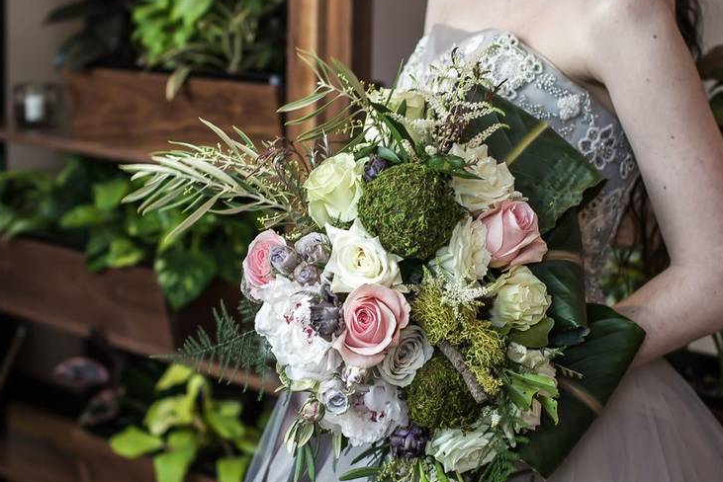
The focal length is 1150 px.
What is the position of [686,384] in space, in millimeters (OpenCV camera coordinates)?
(460, 203, 1618)

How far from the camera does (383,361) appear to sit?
1.19 metres

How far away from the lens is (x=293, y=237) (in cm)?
127

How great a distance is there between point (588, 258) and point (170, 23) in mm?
1449

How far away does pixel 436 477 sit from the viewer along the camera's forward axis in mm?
1209

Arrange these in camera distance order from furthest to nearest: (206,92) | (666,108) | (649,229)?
(206,92)
(649,229)
(666,108)

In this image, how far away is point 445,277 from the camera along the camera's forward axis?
3.93ft

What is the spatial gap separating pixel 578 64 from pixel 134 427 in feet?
5.57

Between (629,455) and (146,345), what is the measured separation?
1.49 metres

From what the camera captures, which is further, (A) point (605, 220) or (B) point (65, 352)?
(B) point (65, 352)

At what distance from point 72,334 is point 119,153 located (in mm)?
1101

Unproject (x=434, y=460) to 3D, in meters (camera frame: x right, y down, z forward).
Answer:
(0.08, 0.23, 1.22)

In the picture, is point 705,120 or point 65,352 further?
point 65,352

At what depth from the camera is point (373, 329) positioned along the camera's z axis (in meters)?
1.14

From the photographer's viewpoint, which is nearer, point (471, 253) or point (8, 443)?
point (471, 253)

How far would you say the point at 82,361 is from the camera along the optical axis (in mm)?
3064

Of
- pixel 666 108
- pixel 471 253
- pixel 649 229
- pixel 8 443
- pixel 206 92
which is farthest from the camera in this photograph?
pixel 8 443

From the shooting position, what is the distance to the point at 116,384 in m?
3.00

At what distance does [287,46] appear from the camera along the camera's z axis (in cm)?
249

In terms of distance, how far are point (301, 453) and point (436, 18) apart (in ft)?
2.79

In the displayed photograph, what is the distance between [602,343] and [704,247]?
20cm

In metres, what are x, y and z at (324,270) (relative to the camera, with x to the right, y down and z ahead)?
(-0.04, 0.03, 1.20)

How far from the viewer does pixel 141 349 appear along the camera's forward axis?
2.68 metres
